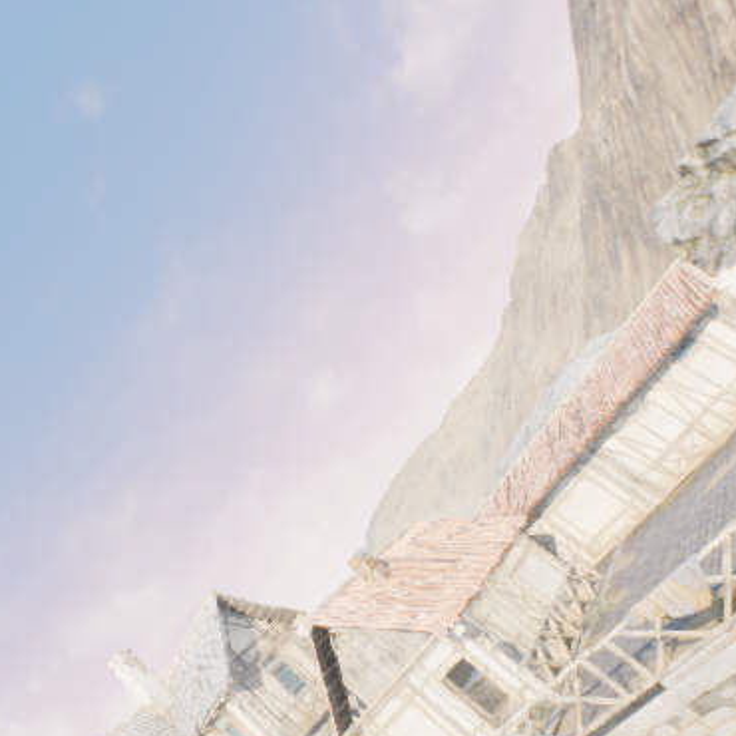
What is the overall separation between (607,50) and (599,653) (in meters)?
71.7

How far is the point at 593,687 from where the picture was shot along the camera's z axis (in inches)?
545

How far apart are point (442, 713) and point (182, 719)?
1164cm

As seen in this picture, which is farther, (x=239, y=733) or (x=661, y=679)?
(x=239, y=733)

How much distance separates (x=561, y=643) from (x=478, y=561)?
3264 millimetres

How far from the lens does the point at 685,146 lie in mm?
57199

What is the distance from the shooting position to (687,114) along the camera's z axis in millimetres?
57160

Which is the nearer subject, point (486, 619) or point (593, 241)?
point (486, 619)

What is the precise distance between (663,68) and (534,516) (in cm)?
4933

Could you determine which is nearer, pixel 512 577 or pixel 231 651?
pixel 512 577

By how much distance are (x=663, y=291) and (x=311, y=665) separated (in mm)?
18051

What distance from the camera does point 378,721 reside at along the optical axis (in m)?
18.1

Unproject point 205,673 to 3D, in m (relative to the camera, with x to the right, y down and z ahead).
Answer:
(-6.00, 11.36, 21.49)

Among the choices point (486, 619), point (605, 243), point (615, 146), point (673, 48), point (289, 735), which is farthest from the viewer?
point (605, 243)

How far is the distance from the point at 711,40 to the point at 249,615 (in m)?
51.8

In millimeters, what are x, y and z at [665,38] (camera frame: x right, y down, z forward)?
(22788, -25310, 60950)

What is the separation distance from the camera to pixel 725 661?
10260 millimetres

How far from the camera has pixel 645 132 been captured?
211 ft

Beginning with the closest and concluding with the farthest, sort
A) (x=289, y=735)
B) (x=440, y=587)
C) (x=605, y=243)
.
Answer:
(x=440, y=587)
(x=289, y=735)
(x=605, y=243)

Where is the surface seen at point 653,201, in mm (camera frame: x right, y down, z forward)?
(23549, -13261, 62616)

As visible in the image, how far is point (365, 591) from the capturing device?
18676 mm

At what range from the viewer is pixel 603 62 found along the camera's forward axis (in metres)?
77.0

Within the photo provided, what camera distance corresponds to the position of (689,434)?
2214 centimetres
